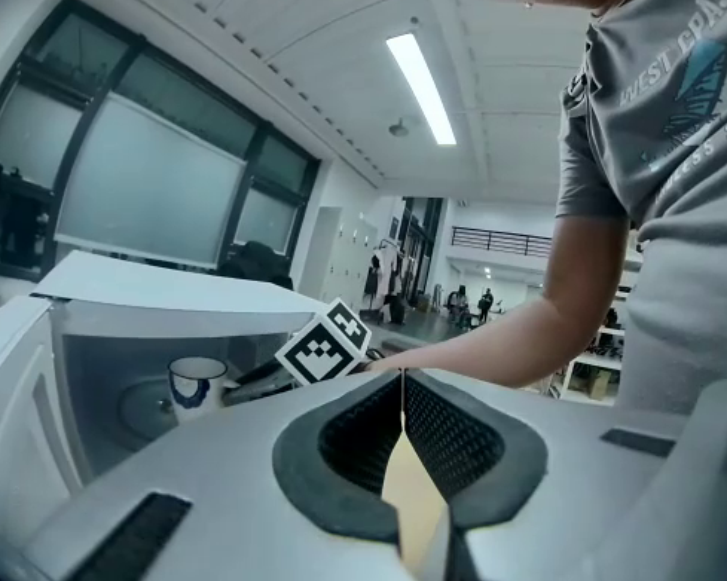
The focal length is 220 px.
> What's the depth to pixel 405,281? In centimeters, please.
469.8 cm.
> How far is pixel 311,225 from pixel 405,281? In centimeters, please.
245.7 cm.
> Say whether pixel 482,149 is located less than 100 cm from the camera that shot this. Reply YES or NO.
NO.
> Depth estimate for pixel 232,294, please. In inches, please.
14.3 in.
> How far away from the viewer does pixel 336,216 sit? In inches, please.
106.7 in.
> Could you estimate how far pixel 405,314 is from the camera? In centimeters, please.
452.1 cm.
